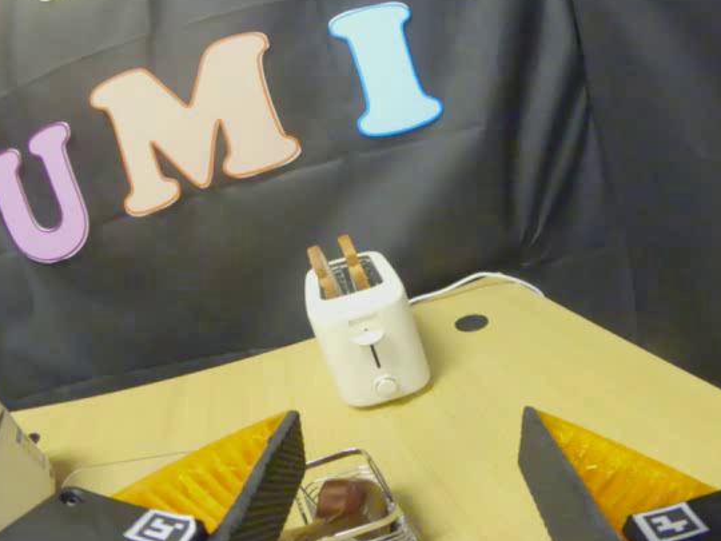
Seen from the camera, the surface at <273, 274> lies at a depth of 82.7cm.
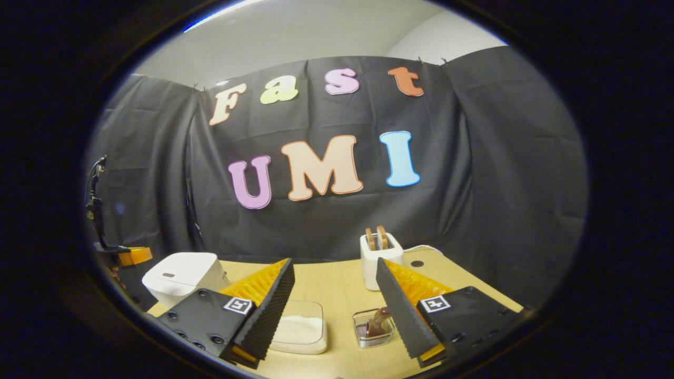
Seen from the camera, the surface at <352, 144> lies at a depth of 78.9cm.
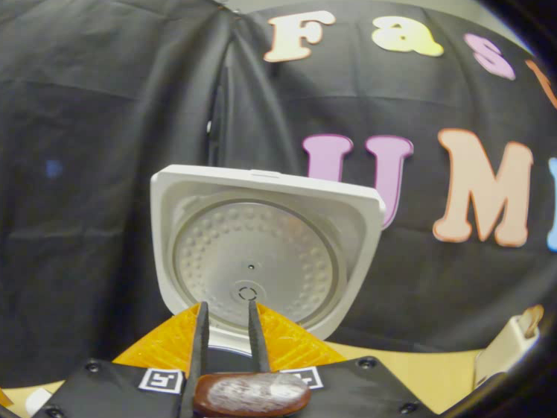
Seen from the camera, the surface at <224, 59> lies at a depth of 71.3cm.
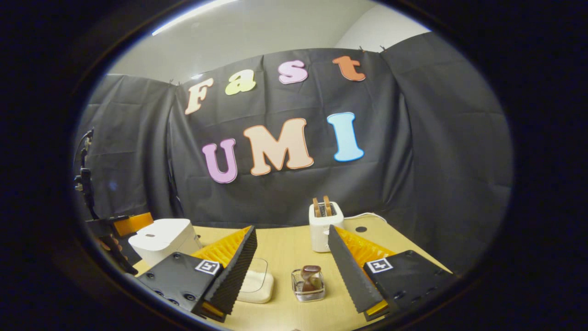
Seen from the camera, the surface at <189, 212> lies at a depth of 80.9cm.
